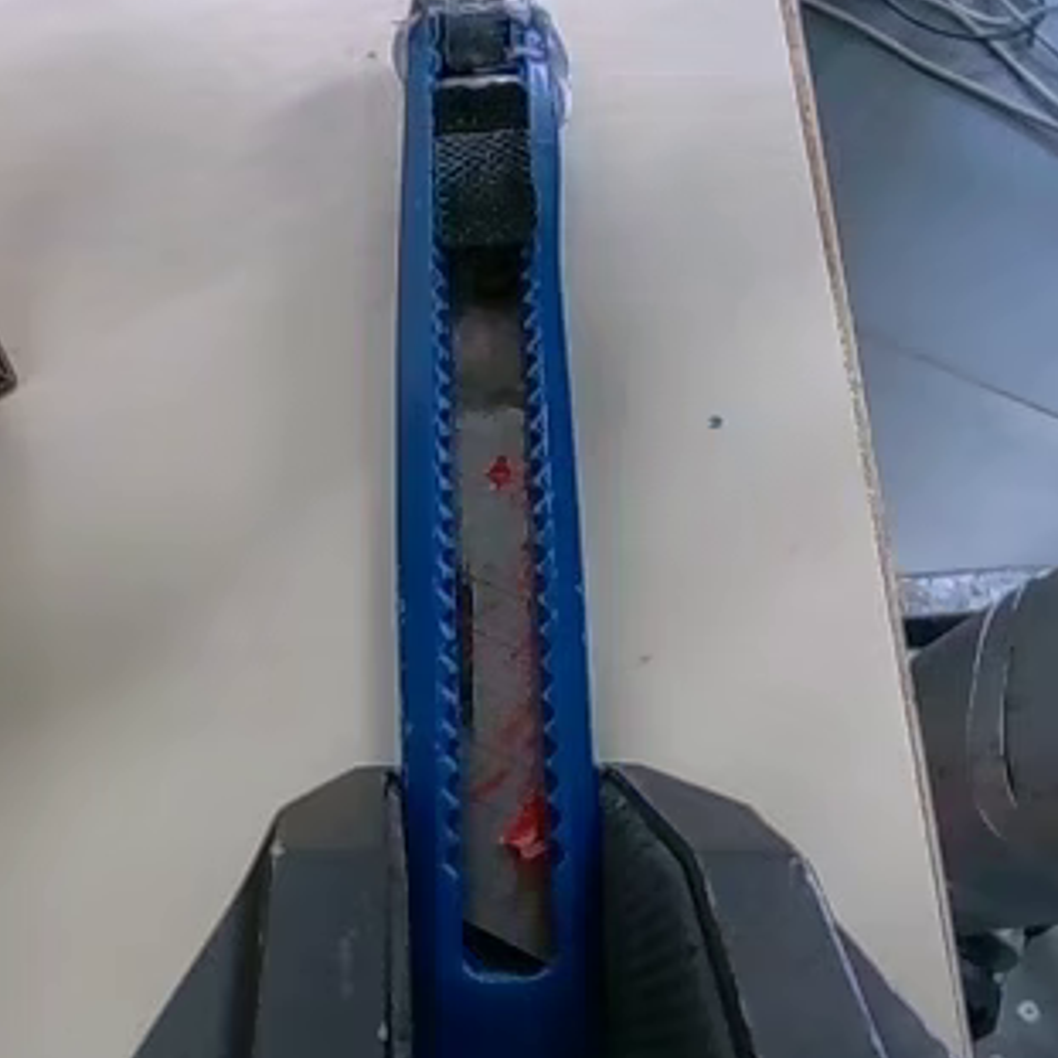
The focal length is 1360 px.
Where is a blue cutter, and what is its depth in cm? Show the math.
Location: (488, 563)
Opposite edges: (400, 539), (580, 531)
Span in pixels = √((580 - 400)² + (539 - 531)²) = 180 px
Real span ≈ 1.4 cm
Depth = focal length × real span / span in pixels = 1360 × 1.4 / 180 = 10.6 cm
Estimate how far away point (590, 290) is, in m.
0.13
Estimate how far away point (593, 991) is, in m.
0.09
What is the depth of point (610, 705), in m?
0.11
